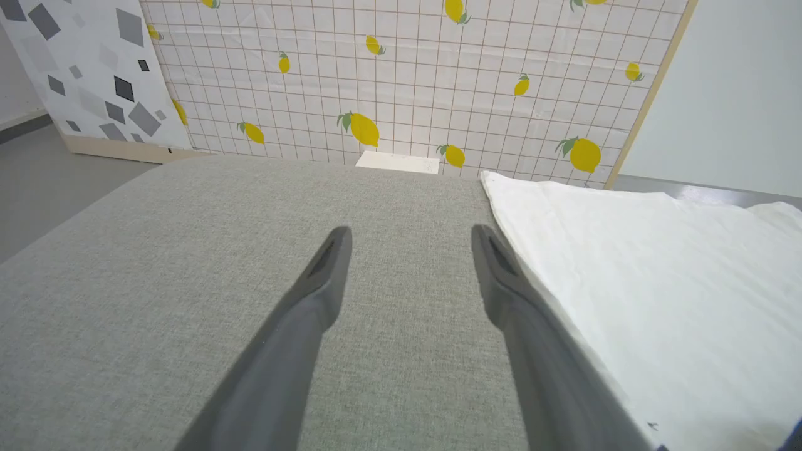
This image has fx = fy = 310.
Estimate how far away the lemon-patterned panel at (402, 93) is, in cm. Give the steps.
Real size ≈ 129.5 cm
Edges: (170, 93), (656, 93)
Size in pixels = 656 − 170 = 486 px
Distance = focal length × real size ÷ size in pixels = 310 × 129.5 ÷ 486 = 82.6 cm
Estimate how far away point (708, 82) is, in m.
0.805
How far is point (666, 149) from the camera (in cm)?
93.2
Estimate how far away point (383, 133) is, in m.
0.863
